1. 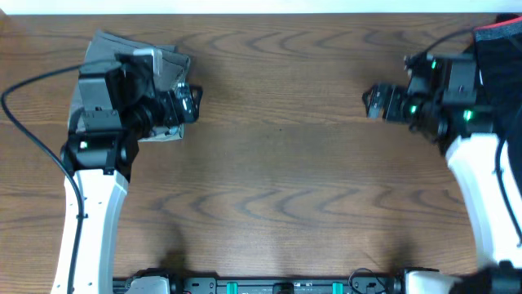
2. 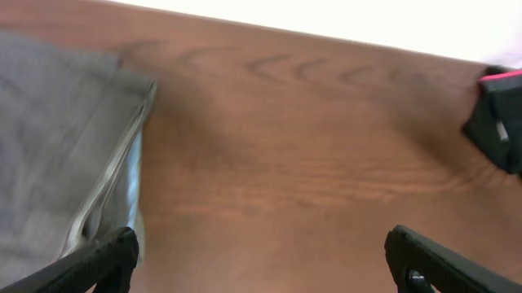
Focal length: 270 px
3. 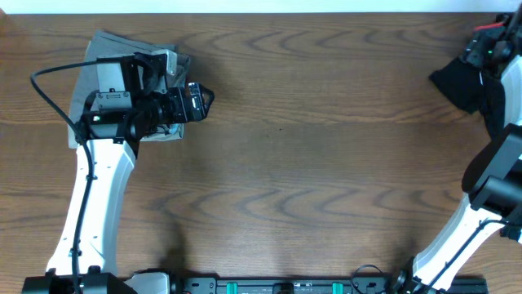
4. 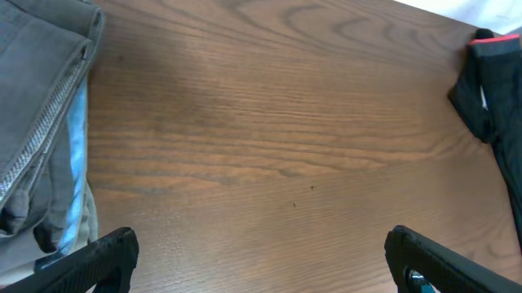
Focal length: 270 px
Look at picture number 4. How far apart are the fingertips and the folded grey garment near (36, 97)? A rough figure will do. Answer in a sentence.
From the fingertips, the distance to the folded grey garment near (36, 97) comes to 20 cm.
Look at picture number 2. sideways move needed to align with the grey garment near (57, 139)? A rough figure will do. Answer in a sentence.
The arm's lateral step to align the jaws with the grey garment near (57, 139) is 20 cm to the left.
